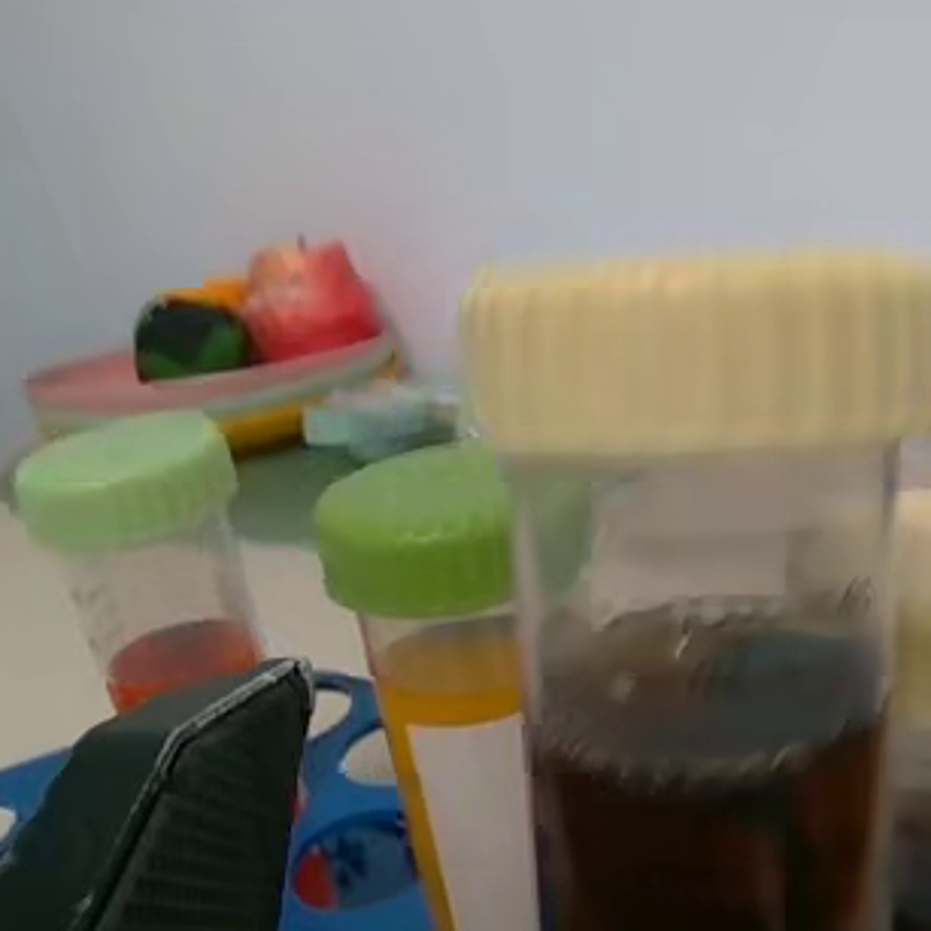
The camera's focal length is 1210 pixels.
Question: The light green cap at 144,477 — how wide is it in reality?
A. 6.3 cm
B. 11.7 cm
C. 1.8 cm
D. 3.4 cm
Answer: D.

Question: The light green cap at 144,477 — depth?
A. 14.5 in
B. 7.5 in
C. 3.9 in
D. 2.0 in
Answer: B.

